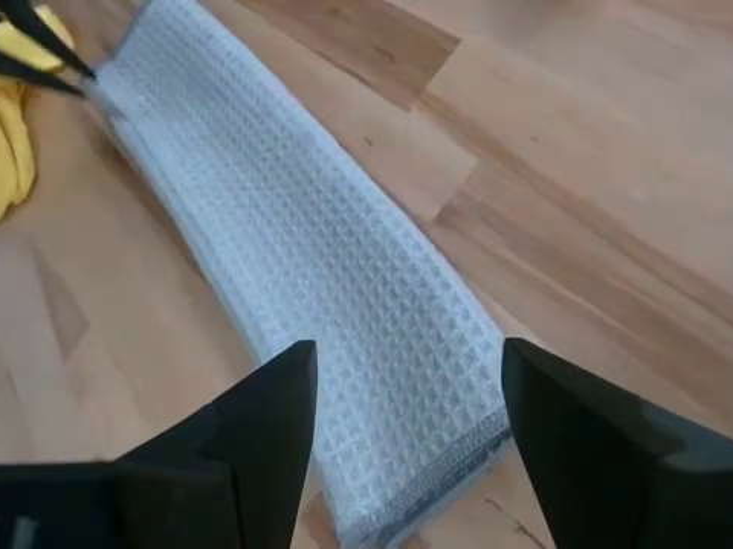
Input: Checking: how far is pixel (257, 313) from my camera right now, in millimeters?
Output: 244
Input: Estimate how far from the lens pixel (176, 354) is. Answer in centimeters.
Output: 28.0
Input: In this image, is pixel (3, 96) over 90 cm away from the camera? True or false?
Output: false
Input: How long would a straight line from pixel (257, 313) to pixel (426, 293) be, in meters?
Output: 0.089
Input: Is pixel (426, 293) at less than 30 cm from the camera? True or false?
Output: true
